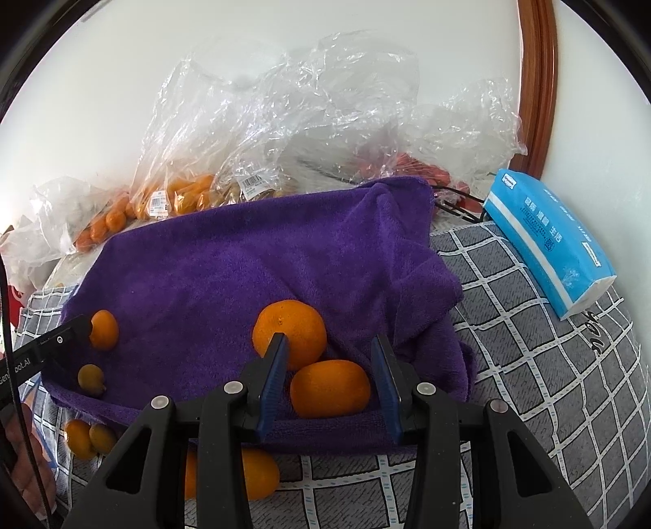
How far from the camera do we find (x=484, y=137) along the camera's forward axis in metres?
0.263

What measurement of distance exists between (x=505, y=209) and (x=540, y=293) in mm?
93

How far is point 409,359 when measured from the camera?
142 millimetres

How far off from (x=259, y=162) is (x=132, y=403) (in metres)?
0.263

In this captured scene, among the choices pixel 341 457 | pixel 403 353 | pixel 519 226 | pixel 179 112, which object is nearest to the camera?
pixel 341 457

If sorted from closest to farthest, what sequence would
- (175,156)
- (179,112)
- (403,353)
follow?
(403,353) → (179,112) → (175,156)

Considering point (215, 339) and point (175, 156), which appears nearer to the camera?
point (215, 339)

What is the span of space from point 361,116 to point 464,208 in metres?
0.155

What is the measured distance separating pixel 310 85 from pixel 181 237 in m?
0.204

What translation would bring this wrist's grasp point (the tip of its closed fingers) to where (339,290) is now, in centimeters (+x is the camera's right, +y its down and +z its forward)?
(0.6, -2.7, 6.0)

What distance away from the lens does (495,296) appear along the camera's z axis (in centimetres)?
17.2

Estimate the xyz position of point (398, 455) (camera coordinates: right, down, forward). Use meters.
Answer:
(0.037, 0.097, 0.108)

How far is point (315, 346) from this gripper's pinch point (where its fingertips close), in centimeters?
1.0

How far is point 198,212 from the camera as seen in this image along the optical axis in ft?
0.755

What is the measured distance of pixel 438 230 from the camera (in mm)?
233

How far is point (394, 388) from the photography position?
75 millimetres

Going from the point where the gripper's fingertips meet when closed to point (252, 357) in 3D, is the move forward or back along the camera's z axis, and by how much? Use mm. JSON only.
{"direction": "forward", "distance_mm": 24}

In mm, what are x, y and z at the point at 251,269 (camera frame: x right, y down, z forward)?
(-68, -6, 207)

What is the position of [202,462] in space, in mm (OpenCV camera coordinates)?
(-32, 46, 43)

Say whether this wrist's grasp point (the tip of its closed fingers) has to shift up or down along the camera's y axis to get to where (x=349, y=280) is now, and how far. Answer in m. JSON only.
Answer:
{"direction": "up", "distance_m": 0.034}

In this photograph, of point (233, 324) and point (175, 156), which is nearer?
point (233, 324)

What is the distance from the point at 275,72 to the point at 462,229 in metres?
0.306

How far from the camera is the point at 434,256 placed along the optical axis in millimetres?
157

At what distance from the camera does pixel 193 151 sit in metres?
0.273

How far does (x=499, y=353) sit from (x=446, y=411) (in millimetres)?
116

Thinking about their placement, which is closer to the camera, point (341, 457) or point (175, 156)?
point (341, 457)

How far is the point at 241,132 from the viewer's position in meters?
0.265
